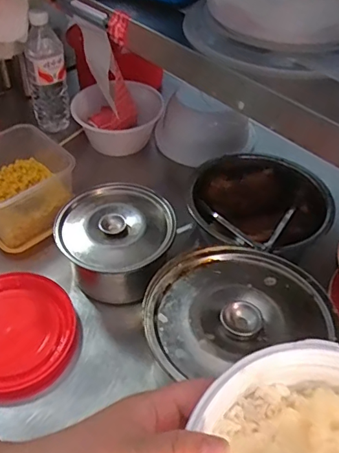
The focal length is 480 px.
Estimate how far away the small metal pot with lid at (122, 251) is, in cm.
65.4
